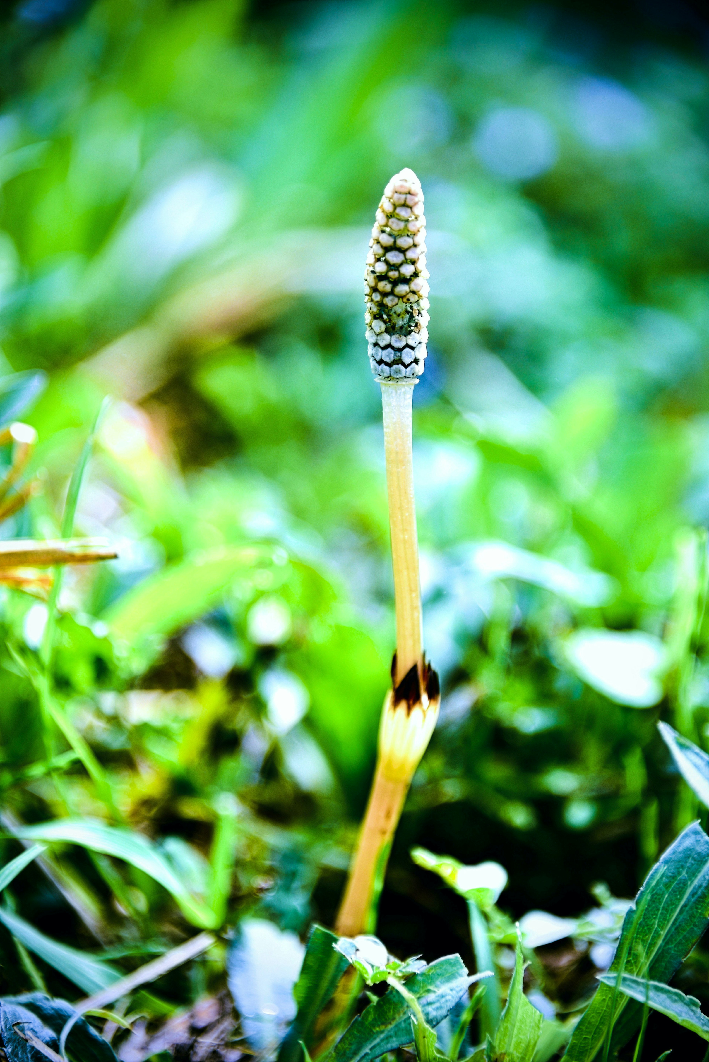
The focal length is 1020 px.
The plant stem base at pixel (371, 855): how wide? Measure in centimeters. Answer in a sentence.
Answer:
From the image, the width of the plant stem base at pixel (371, 855) is estimated at 0.5 cm.
What is the Euclidean distance between the plant stem base at pixel (371, 855) and the curved grass blade at pixel (128, 853)? Measure in centimeters. Answer in a sentence.
Answer:
The estimated distance from the curved grass blade at pixel (128, 853) to the plant stem base at pixel (371, 855) is 3.9 cm.
How long is the yellowish stem segment at pixel (407, 656) in reality? Measure in centimeters. Answer in a sentence.
Answer:
Based on the photo, the length of the yellowish stem segment at pixel (407, 656) is estimated at 7.6 cm.
which one is more distant the pale stem at pixel (403, 525) or the blade of grass at pixel (67, 534)
Answer in a sentence.
Answer:
Seen from the camera, of the pale stem at pixel (403, 525) and the blade of grass at pixel (67, 534) the further one is the blade of grass.
